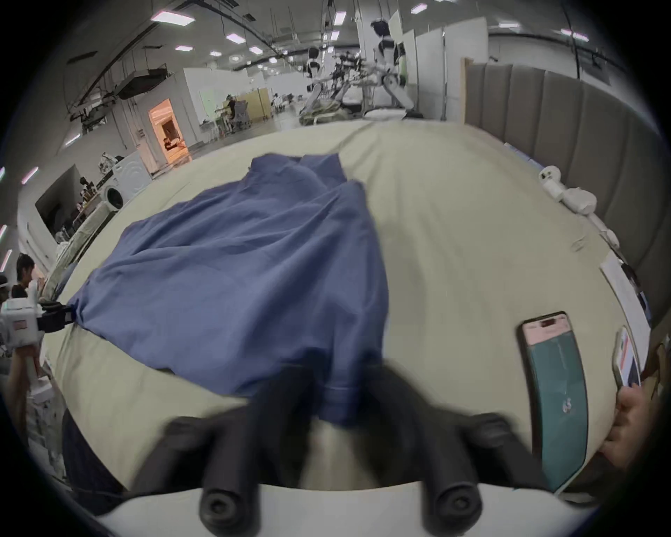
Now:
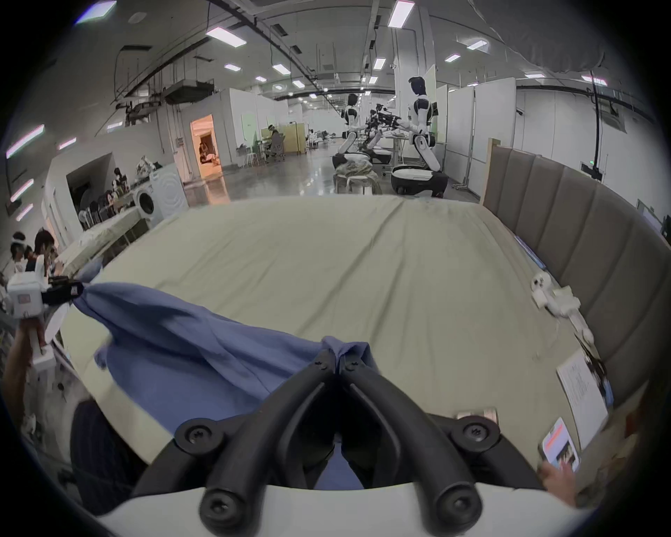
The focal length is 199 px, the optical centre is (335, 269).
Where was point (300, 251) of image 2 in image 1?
hidden
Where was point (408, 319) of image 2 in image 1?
[397, 201]
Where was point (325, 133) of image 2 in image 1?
[291, 96]
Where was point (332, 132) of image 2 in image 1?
[298, 94]
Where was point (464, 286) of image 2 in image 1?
[463, 172]
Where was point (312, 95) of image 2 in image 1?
[272, 60]
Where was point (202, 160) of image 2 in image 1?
[167, 147]
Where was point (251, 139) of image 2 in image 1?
[213, 113]
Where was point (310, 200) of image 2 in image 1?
[270, 136]
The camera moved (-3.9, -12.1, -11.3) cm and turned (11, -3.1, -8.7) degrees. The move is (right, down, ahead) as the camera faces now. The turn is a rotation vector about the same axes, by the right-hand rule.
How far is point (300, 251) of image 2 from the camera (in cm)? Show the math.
Match in image 1: hidden, so can't triangulate
Depth ≈ 55.5 cm
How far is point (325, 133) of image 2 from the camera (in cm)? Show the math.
Match in image 1: (291, 96)
Lens distortion: too large to triangulate
Depth ≈ 645.4 cm
